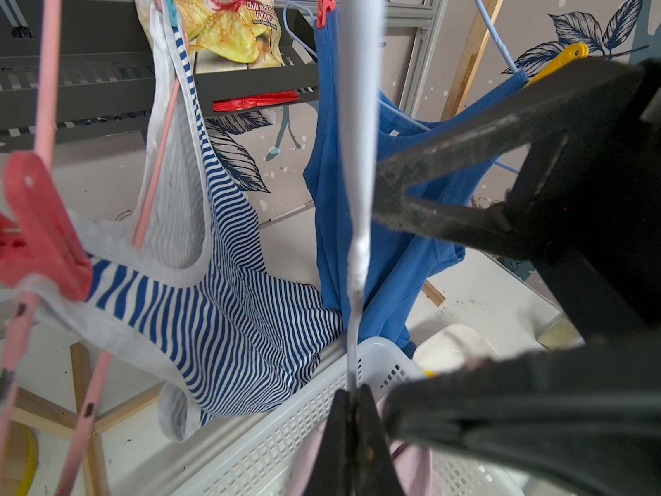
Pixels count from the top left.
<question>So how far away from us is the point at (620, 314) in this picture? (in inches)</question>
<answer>~3.2 in</answer>
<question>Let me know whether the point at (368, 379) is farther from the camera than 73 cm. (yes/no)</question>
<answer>No</answer>
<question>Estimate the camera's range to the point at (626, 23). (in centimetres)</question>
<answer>~42.6 cm</answer>
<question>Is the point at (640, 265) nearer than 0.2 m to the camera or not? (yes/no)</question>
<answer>Yes</answer>
